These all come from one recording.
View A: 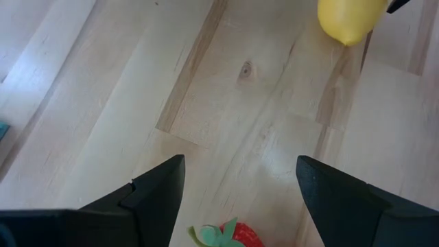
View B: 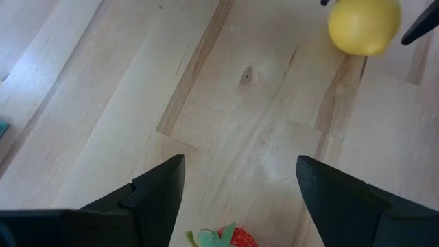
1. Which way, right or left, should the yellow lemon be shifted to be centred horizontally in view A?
left
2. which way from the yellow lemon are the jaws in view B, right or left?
left
